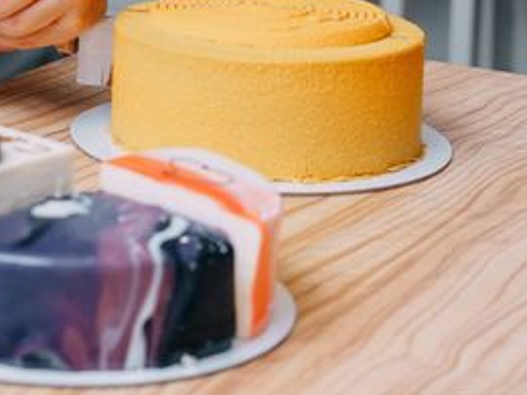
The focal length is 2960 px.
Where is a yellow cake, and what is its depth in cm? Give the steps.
Pixel: (270, 82)
Edge pixels: (116, 61), (420, 98)
Apparent size = sqrt((420 - 116)^2 + (98 - 61)^2) = 306 px
True size ≈ 16.0 cm
Distance = focal length * true size / apparent size = 2960 * 16.0 / 306 = 154.8 cm
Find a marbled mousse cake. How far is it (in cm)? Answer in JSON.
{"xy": [69, 250], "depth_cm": 125.1}
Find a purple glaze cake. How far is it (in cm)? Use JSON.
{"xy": [88, 286], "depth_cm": 124.4}
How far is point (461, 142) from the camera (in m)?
1.626
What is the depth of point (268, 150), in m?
1.536
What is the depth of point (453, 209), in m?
1.506
